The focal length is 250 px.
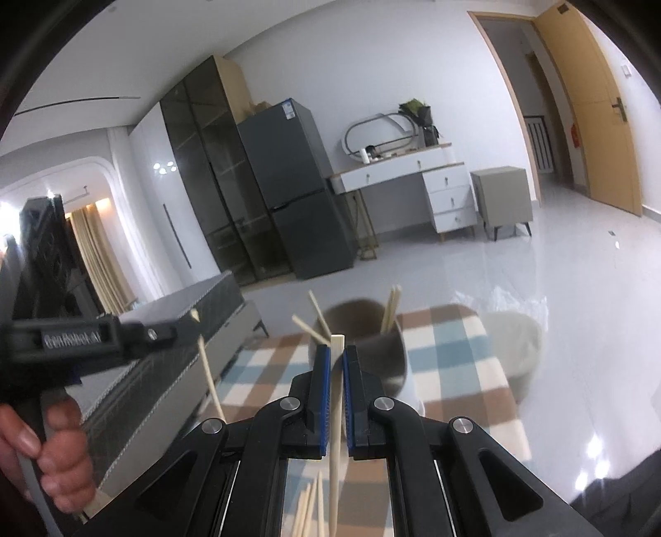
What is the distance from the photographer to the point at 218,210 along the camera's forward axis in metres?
2.077

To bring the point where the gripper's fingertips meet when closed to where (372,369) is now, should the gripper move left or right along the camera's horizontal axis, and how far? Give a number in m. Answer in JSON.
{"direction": "right", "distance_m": 0.041}

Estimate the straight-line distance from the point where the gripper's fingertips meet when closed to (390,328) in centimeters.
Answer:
16.6

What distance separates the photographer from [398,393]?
0.792 feet

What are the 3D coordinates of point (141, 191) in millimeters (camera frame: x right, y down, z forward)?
(-2227, -1092, 2133)

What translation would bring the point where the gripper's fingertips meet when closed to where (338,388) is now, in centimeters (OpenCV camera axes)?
(0.0, 1.2, -1.3)

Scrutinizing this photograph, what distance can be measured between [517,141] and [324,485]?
8.698 ft

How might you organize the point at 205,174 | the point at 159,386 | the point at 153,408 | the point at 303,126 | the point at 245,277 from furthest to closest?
the point at 245,277
the point at 205,174
the point at 303,126
the point at 159,386
the point at 153,408

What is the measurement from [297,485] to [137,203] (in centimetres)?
308.4

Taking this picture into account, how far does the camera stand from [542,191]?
86.00 inches

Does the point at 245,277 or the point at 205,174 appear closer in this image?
the point at 205,174

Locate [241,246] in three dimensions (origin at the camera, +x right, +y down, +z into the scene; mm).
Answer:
(-872, -371, 2205)

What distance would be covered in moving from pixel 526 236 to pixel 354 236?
142.7 centimetres

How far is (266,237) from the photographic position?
2.118 m

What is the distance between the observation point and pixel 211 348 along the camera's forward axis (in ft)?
3.295

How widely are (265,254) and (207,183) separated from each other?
0.882m

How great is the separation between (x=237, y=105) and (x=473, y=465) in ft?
8.206

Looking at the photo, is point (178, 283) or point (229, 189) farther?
point (178, 283)

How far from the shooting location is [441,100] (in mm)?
1611

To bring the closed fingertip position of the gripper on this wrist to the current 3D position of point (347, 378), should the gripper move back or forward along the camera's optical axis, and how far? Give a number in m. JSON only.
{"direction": "back", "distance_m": 0.032}

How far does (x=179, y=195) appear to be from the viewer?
2080 mm

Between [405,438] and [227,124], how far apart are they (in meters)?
2.357

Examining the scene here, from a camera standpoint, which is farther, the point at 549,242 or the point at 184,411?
the point at 549,242

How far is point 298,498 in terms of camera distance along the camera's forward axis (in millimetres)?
249

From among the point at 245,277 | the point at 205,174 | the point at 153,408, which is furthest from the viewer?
the point at 245,277

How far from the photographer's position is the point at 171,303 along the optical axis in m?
1.193

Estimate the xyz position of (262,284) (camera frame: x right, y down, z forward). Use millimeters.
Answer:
(-689, -27, 2304)
